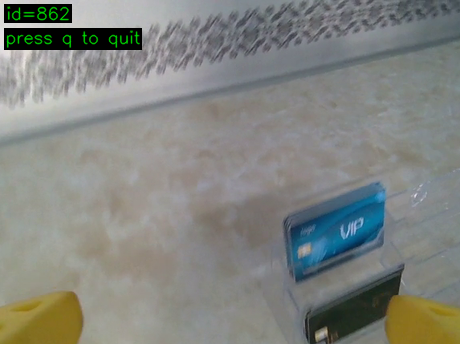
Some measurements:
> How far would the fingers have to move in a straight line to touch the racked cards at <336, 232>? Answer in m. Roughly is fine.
0.17 metres
